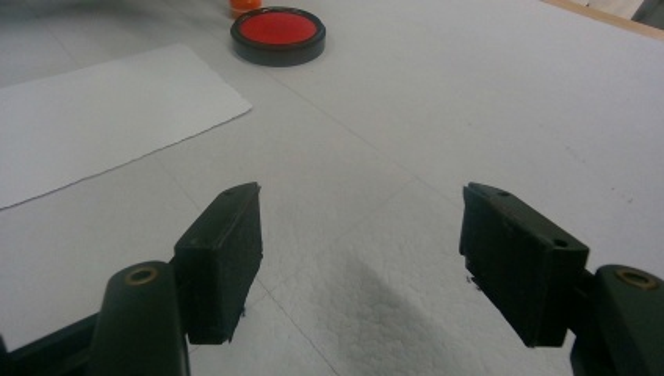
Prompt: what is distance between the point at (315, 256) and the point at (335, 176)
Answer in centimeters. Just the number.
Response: 4.6

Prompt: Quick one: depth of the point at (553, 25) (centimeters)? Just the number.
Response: 30.2

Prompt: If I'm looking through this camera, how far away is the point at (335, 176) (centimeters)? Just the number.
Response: 17.0

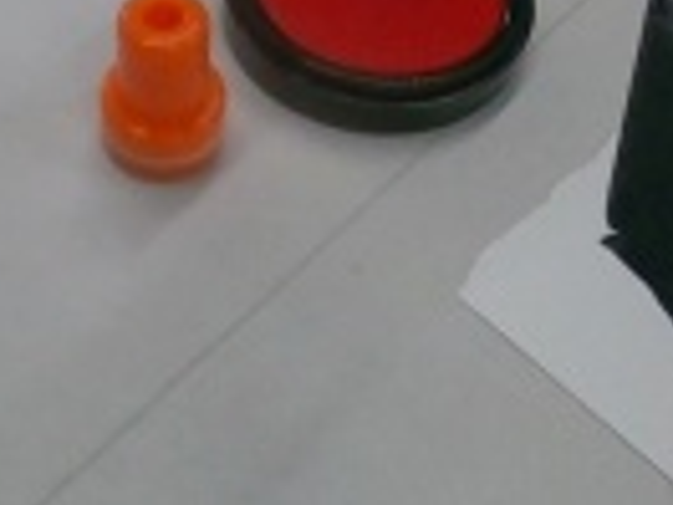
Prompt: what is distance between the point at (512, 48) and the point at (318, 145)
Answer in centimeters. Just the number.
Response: 4.6

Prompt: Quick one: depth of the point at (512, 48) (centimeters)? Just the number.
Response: 24.1

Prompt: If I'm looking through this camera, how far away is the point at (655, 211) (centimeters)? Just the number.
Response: 11.1

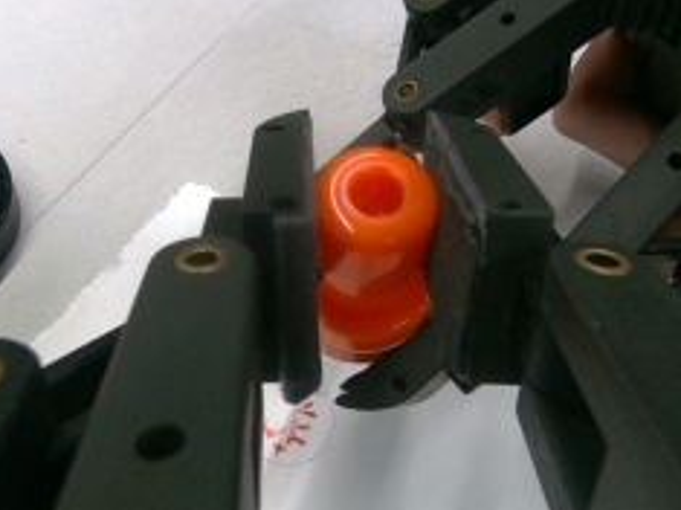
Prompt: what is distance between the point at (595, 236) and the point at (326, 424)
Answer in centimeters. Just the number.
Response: 8.4

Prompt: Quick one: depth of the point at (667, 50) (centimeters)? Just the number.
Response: 12.9

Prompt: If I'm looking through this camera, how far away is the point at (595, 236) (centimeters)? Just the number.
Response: 10.5

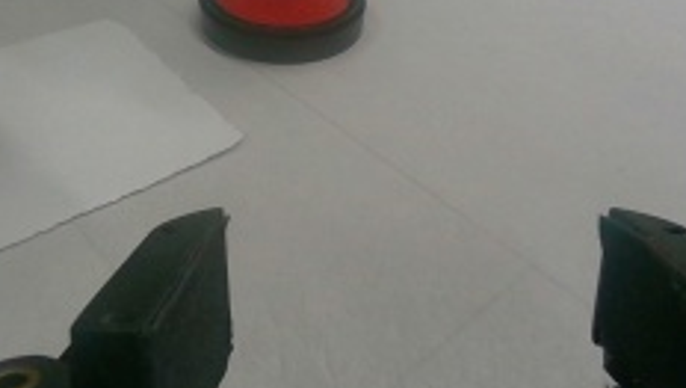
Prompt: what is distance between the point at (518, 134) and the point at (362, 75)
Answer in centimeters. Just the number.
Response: 6.5

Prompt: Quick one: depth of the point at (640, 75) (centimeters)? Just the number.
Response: 26.6

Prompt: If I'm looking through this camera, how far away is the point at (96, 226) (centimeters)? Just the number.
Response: 18.8

